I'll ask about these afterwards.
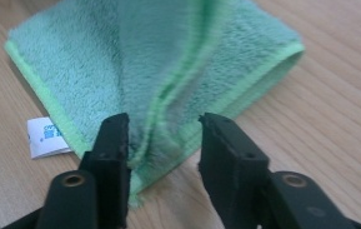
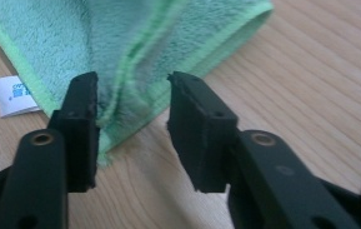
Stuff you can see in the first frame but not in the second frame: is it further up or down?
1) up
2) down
1
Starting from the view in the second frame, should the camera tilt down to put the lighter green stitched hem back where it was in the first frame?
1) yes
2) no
2
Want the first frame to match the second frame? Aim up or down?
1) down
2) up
1
